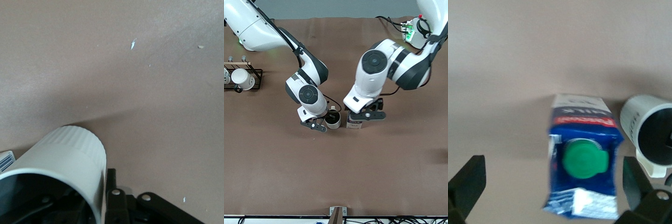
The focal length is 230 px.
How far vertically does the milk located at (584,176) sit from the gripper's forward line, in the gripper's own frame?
down 1.8 cm
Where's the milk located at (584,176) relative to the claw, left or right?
right
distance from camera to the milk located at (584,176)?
approx. 19.1 cm
